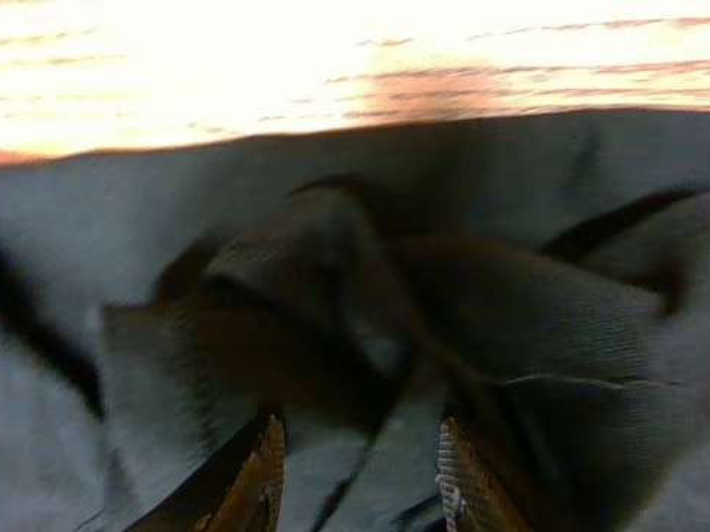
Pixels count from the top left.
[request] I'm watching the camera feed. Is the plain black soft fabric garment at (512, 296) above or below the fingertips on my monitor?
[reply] Above.
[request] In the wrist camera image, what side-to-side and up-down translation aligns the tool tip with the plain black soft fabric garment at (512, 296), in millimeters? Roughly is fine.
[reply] Right: 39 millimeters, up: 13 millimeters.
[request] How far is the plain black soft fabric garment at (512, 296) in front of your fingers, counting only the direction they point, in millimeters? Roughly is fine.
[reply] 37 millimeters.
